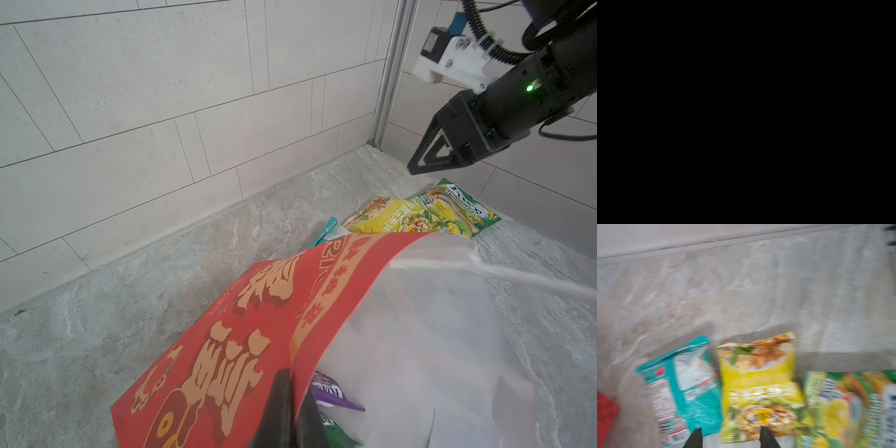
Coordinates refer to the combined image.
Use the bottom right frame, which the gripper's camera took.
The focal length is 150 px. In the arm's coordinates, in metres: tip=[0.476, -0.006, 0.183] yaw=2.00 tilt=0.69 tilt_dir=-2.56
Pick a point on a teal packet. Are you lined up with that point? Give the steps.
Teal packet: pixel (686, 386)
Spot straight below the gripper: (742, 405)
Offset right in the image ≈ -0.089 m
Offset up in the image ≈ 0.026 m
Image right, in the arm's axes = (cos(yaw), sin(yaw)) = (cos(2.00), sin(2.00)) = (-0.416, 0.909)
Image up, in the arm's axes = (-sin(yaw), cos(yaw)) = (-0.909, -0.416)
Move = offset right * image right + offset up * image up = -0.089 * (-0.416, 0.909) + 0.026 * (-0.909, -0.416) = (0.013, -0.092) m
Goal = tip + move = (0.476, -0.006) + (0.013, -0.092) = (0.489, -0.098) m
Distance to move = sqrt(0.013^2 + (-0.092)^2) = 0.093 m
Lined up (within 0.02 m)? 0.093 >= 0.02, so no
